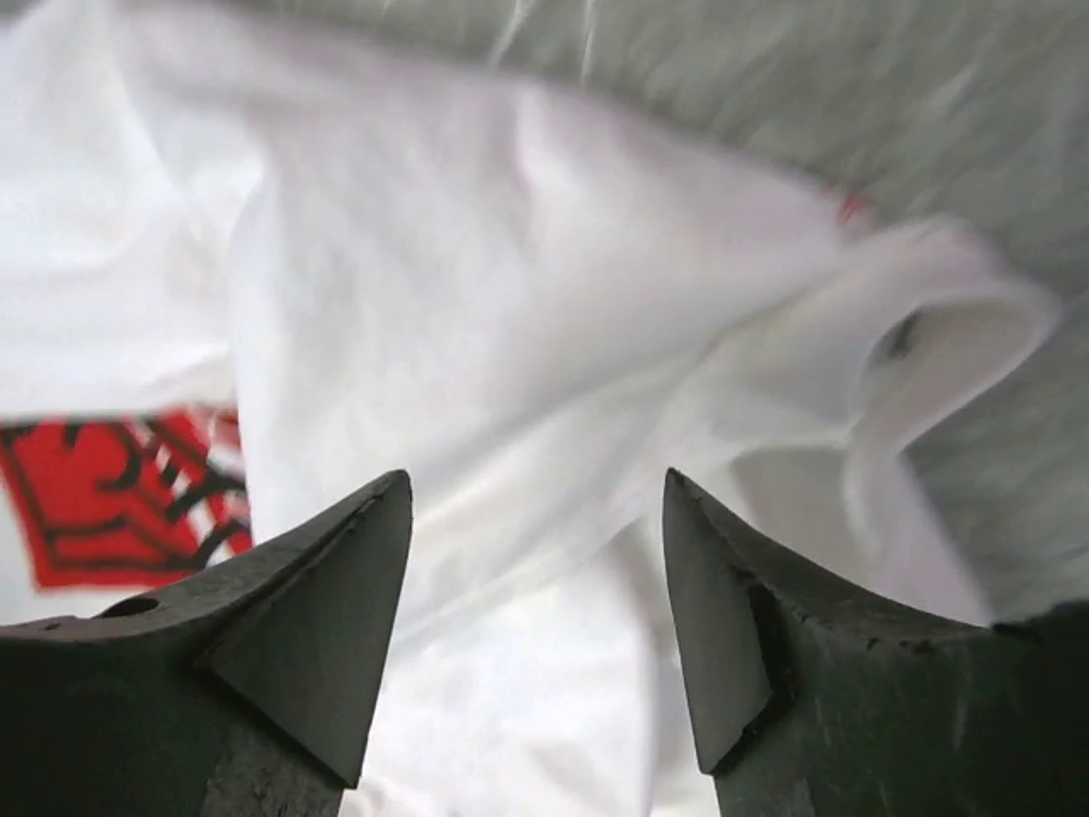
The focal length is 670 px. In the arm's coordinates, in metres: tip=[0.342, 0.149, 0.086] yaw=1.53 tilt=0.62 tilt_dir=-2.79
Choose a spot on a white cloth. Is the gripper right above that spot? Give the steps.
White cloth: pixel (497, 288)
Where the gripper would land: (603, 395)
Offset right in the image ≈ -0.026 m
Offset up in the image ≈ 0.037 m
Image right, in the arm's axes = (cos(yaw), sin(yaw)) = (cos(1.53), sin(1.53)) = (0.041, 0.999)
Image up, in the arm's axes = (-sin(yaw), cos(yaw)) = (-0.999, 0.041)
Move = offset right * image right + offset up * image up = -0.026 * (0.041, 0.999) + 0.037 * (-0.999, 0.041) = (-0.038, -0.024) m
New position = tip + move = (0.342, 0.149) + (-0.038, -0.024) = (0.304, 0.125) m
Length of the move = sqrt((-0.038)^2 + (-0.024)^2) = 0.045 m
Lined up (within 0.02 m)? 0.045 >= 0.02, so no
